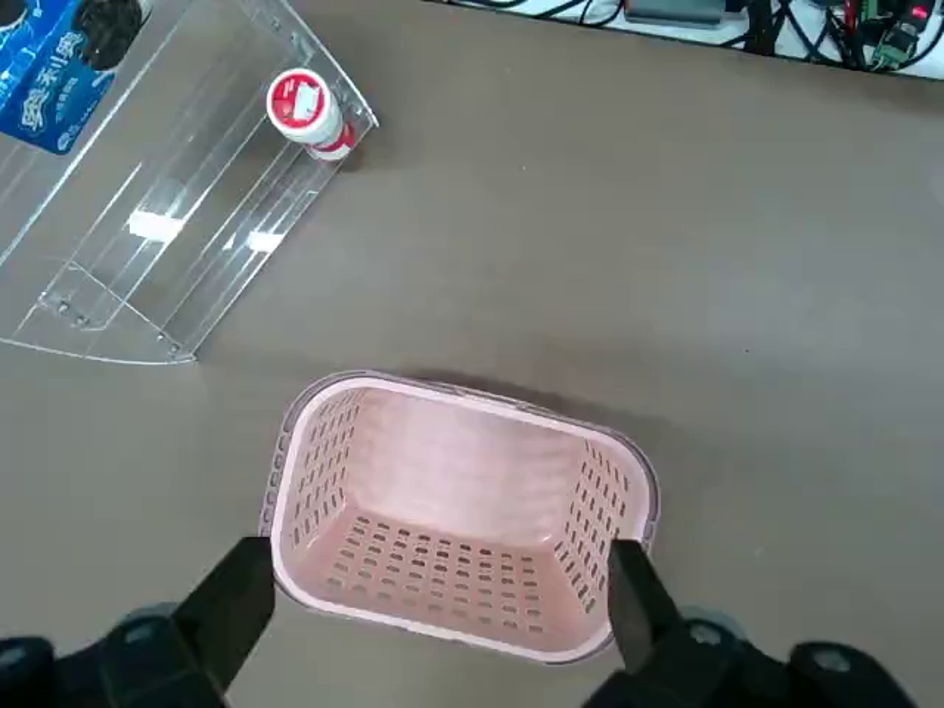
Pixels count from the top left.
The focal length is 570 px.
How far is the blue biscuit pack @ (64,47) displaced sideways from the gripper fingers? Tell me briefly.
Close to 240 mm to the left.
Project the fingertip-to-blue biscuit pack @ (64,47) vector onto the approach axis: how long is it? Tell me briefly.
That'd be 207 mm.
As viewed from the wrist camera, by how much is the blue biscuit pack @ (64,47) above or below the gripper's line? Tell me briefly.
Offset is 213 mm up.
